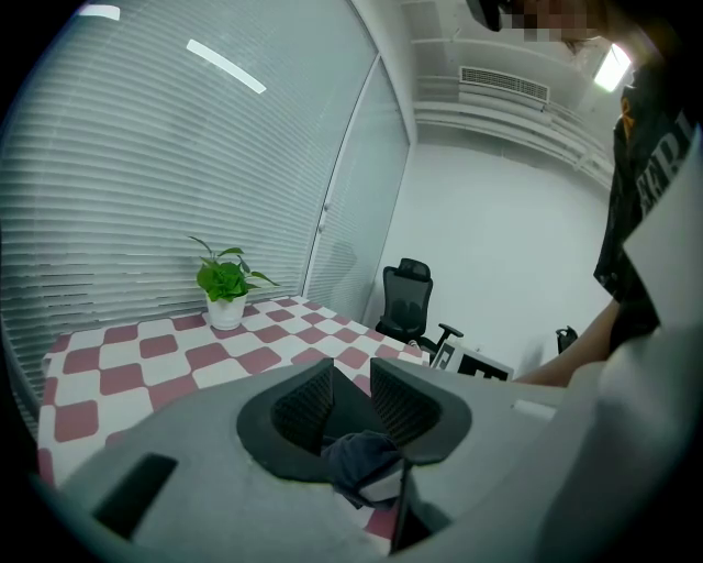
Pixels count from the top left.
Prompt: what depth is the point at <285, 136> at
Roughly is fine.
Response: 45 cm

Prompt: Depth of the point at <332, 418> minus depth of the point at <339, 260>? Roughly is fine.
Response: -82 cm

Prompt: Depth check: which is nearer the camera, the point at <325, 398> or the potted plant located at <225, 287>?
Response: the point at <325, 398>

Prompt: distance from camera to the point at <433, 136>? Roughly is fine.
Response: 159 cm

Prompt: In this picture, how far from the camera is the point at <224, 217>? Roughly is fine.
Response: 40 cm

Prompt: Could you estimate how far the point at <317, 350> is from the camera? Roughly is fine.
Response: 40 cm

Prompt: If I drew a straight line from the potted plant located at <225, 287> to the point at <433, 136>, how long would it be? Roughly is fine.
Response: 260 cm

